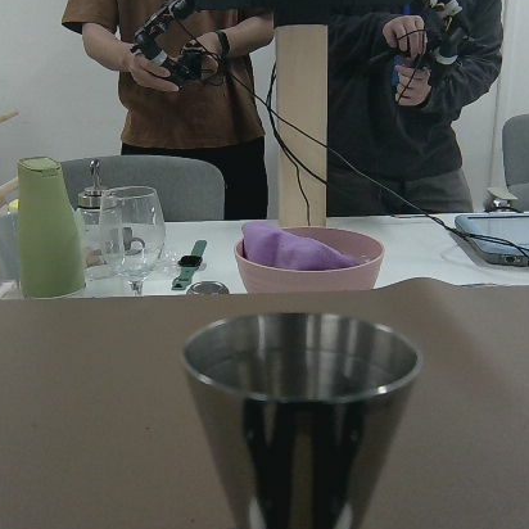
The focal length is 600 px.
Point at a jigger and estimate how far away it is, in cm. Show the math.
Pixel: (304, 489)
Opposite edges: (206, 430), (394, 430)
Span in pixels = 394 - 206 = 188 px
Physical span ≈ 6.1 cm
Depth = focal length · physical span / span in pixels = 600 · 6.1 / 188 = 19.5 cm
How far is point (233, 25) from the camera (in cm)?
154.5
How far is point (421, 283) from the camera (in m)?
0.621
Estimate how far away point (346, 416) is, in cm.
17.0
